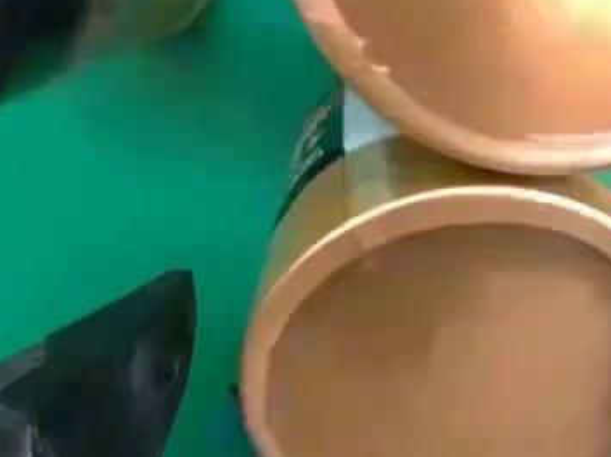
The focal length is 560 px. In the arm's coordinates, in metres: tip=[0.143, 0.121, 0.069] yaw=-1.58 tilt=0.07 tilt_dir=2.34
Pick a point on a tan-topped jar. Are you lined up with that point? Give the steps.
Tan-topped jar: pixel (471, 343)
Going straight down, the gripper lands at: (390, 293)
Offset right in the picture ≈ 0.010 m
Offset up in the picture ≈ 0.013 m (measured in the arm's xy plane; from this camera angle, the point appears below the landing spot)
Picture right, in the arm's axes = (cos(yaw), sin(yaw)) = (cos(-1.58), sin(-1.58)) = (-0.009, -1.000)
Picture up, in the arm's axes = (-sin(yaw), cos(yaw)) = (1.000, -0.009)
Move = offset right * picture right + offset up * picture up = 0.010 * (-0.009, -1.000) + 0.013 * (1.000, -0.009) = (0.013, -0.010) m
New position = tip + move = (0.143, 0.121) + (0.013, -0.010) = (0.156, 0.111) m
Length of the move = sqrt(0.013^2 + (-0.010)^2) = 0.016 m
Lined up (within 0.02 m)? 0.016 < 0.02, so yes
